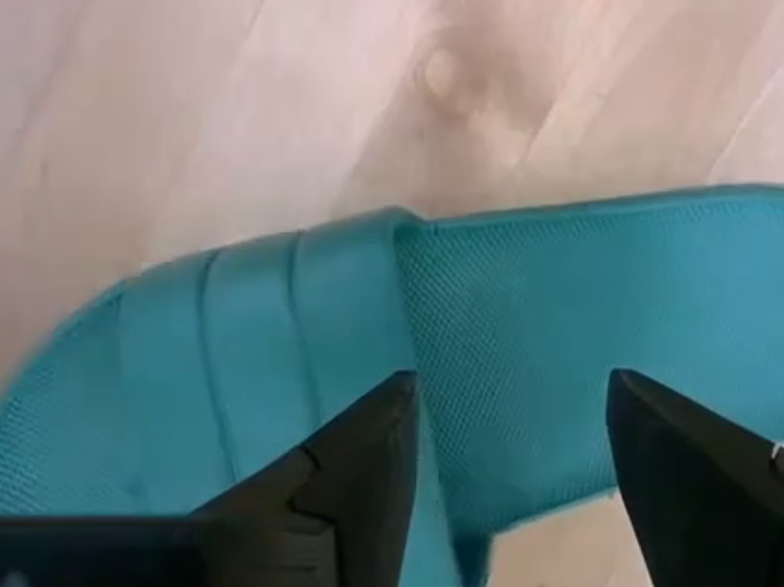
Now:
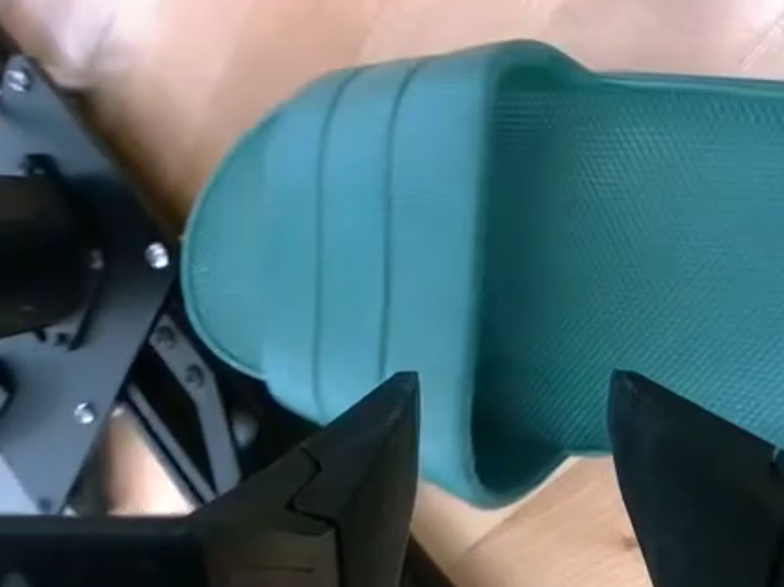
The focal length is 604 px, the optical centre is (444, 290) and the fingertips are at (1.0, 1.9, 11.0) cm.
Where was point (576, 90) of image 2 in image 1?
[418, 237]
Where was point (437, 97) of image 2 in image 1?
[337, 266]
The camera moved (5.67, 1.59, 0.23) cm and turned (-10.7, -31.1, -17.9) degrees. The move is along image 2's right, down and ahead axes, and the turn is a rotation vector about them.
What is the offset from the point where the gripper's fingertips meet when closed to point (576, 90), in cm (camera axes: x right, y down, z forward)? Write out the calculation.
Match in image 1: (418, 237)
Lens distortion: small
Without the rotation = (418, 237) rotated by (10.7, 31.1, 17.9) degrees = (818, 154)
Shift in x = 818 - 576 = 242 px
Pixels from centre = 818 - 444 = 374 px
Depth = (focal length * move right - pixels from centre * move ahead) / shift = (604 * 5.67 - 374 * 0.23) / 242 = (3424.68 - 86.02) / 242 = 3338.66 / 242 = 13.8 cm
Right of the camera = (x - centre x) * depth / focal length = (576 - 444) * 13.8 / 604 = 3.0 cm
Down from the camera = (y - centre y) * depth / focal length = (90 - 290) * 13.8 / 604 = -4.6 cm
From the fingertips = (right, down, depth) - fingertips = (3.0, -4.6, 13.8) - (1.0, 1.9, 11.0) = (2.0, -6.5, 2.8) cm
Between the fingers? no
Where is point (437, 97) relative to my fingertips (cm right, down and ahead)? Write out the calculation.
Match in image 1: (337, 266)
Lens distortion: small
Without the rotation = (337, 266) rotated by (10.7, 31.1, 17.9) degrees = (707, 165)
Shift in x = 707 - 437 = 270 px
Pixels from centre = 707 - 444 = 263 px
Depth = (focal length * move right - pixels from centre * move ahead) / shift = (604 * 5.67 - 263 * 0.23) / 270 = (3424.68 - 60.49) / 270 = 3364.19 / 270 = 12.5 cm
Right of the camera = (x - centre x) * depth / focal length = (437 - 444) * 12.5 / 604 = -0.1 cm
Down from the camera = (y - centre y) * depth / focal length = (97 - 290) * 12.5 / 604 = -4.0 cm
From the fingertips = (right, down, depth) - fingertips = (-0.1, -4.0, 12.5) - (1.0, 1.9, 11.0) = (-1.1, -5.9, 1.5) cm
Between the fingers? no
